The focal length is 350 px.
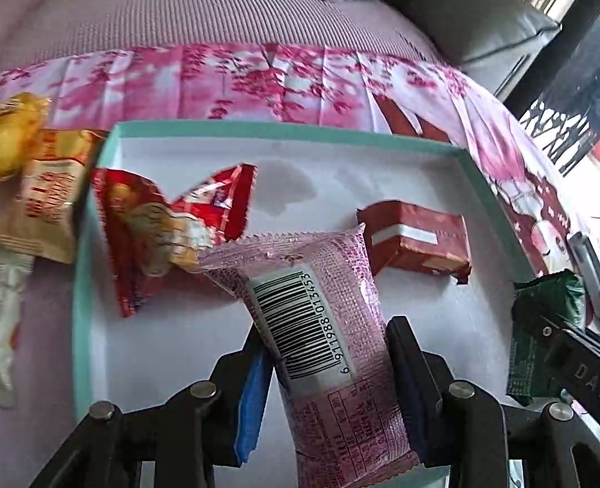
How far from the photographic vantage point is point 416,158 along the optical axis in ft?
0.916

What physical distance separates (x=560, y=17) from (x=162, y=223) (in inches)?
47.14

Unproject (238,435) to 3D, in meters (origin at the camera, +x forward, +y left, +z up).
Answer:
(0.068, 0.015, -0.043)

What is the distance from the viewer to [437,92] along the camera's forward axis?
0.393 metres

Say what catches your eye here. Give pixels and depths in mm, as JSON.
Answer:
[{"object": "red box-shaped packet", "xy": [417, 238], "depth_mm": 205}, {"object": "red twisted-end packet", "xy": [145, 227], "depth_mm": 140}, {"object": "pink snack packet", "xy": [329, 345], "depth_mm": 95}]

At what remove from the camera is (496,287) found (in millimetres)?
236

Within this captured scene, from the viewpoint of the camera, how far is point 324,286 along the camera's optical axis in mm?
100

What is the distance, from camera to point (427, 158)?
281 mm

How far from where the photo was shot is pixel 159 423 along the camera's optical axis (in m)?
0.072

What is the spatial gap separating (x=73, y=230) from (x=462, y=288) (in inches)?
9.92

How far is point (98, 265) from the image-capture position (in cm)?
16.2

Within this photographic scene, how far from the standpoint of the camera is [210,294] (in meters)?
0.182

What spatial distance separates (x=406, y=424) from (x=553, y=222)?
35.9 cm

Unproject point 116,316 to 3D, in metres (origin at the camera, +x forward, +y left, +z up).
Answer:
(0.161, 0.098, -0.038)

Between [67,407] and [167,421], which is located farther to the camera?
[67,407]

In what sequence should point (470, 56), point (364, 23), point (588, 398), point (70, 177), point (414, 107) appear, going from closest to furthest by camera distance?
point (588, 398), point (70, 177), point (414, 107), point (364, 23), point (470, 56)

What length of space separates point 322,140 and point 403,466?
0.215 m

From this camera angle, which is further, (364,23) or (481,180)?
(364,23)
